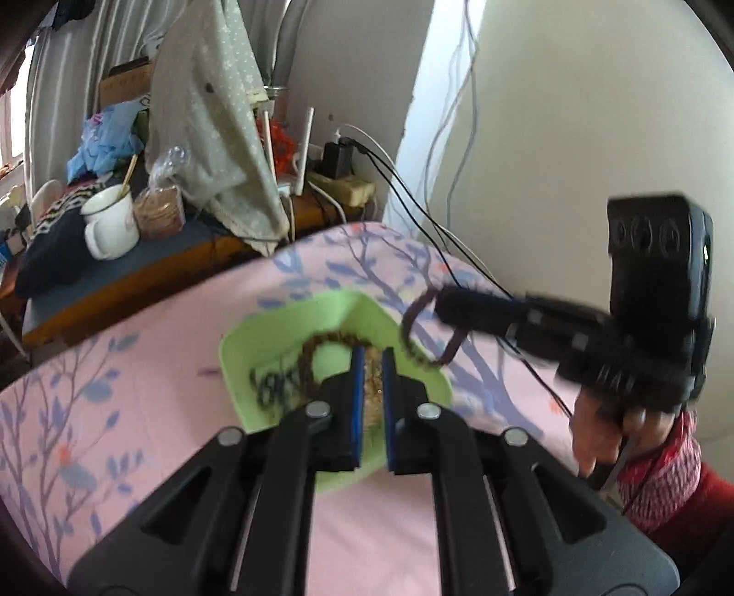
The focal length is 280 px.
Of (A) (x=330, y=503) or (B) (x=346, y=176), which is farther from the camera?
(B) (x=346, y=176)

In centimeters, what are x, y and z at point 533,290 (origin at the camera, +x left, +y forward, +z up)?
(-31.1, 48.2, -0.2)

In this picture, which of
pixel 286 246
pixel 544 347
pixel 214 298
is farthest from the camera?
pixel 286 246

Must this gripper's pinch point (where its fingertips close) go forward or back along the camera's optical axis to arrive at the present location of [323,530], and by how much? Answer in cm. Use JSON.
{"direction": "forward", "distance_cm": 3.5}

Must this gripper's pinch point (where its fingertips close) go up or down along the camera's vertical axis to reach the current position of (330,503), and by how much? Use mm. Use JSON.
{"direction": "down", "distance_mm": 145}

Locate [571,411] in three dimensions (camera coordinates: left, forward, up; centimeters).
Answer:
(-26.6, 28.2, -16.2)

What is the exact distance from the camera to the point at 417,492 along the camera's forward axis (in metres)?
0.204

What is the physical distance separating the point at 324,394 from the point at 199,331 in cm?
27.8

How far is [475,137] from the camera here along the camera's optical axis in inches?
18.25

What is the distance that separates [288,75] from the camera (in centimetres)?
55.7

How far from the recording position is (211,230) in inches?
14.44

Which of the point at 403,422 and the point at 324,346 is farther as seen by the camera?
the point at 324,346

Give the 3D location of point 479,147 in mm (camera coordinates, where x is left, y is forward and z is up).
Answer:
(-205, 466, 272)

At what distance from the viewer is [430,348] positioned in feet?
1.089

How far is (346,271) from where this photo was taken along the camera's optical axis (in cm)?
42.0

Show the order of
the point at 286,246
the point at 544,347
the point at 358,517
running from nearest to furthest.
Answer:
the point at 544,347 → the point at 358,517 → the point at 286,246

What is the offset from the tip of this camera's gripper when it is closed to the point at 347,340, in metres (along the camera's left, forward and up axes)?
(0.027, 0.176, -0.021)

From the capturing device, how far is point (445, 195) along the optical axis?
56.0cm

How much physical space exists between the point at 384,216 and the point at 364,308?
0.913ft

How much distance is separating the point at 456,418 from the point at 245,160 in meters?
0.367

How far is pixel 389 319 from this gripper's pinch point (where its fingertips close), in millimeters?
162

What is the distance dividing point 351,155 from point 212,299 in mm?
345

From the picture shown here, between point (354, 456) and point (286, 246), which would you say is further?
point (286, 246)

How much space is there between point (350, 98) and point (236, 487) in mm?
590

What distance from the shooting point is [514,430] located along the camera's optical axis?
65 millimetres

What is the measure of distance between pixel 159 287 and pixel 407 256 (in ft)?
1.306

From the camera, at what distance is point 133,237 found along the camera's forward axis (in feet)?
0.990
